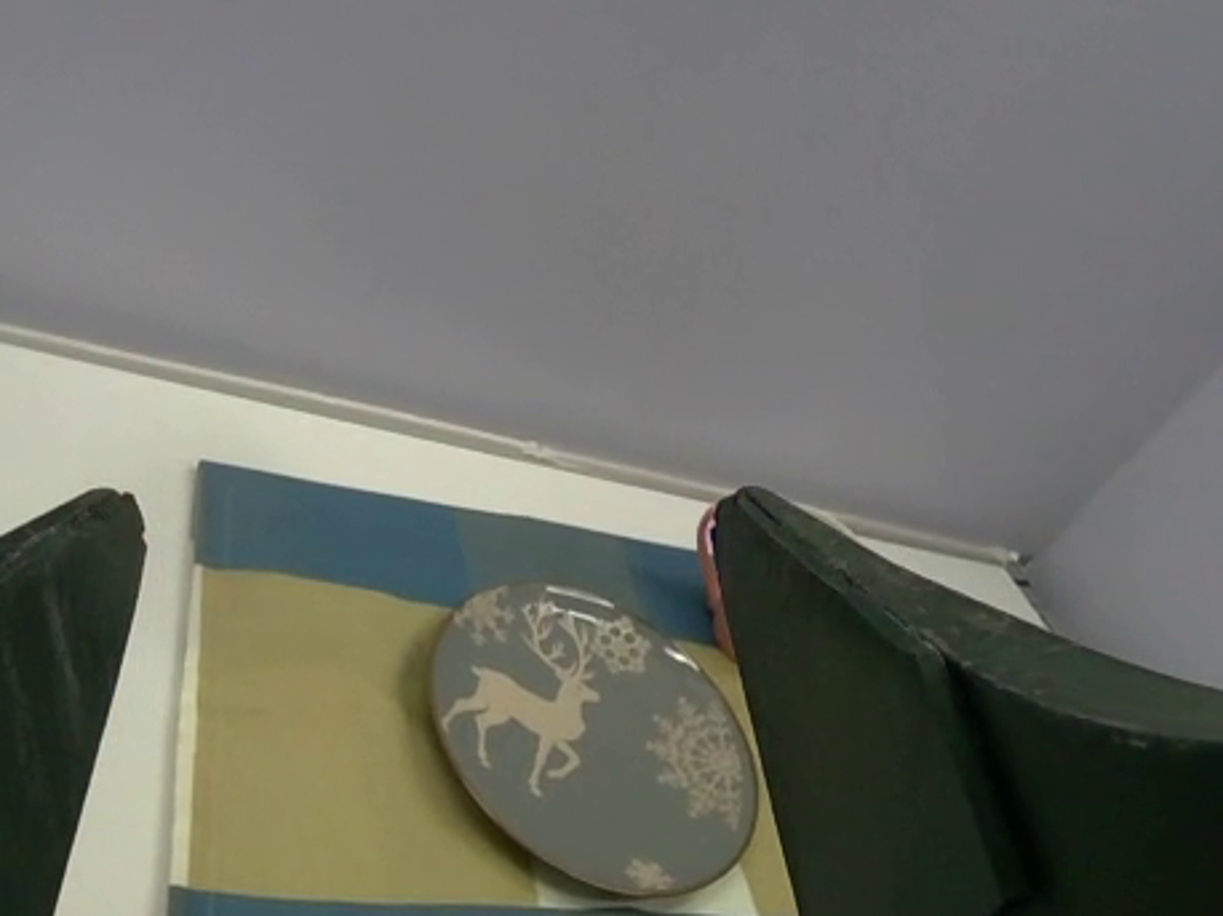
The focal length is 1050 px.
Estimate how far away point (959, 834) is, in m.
0.078
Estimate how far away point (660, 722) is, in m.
0.648
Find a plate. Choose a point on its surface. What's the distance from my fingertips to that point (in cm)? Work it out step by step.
Where the fingertips would meet: pixel (428, 505), depth ≈ 14.9 cm
Plate: pixel (588, 735), depth ≈ 61.8 cm
Ahead = object depth - fingertip depth = 61.8 - 14.9 = 46.9 cm
Right of the fingertips ≈ 7.7 cm
Down from the fingertips ≈ 18.7 cm
Straight-line distance = √(ahead² + right² + down²) = √(46.9² + 7.7² + 18.7²) = 51.1 cm
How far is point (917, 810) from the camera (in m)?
0.086
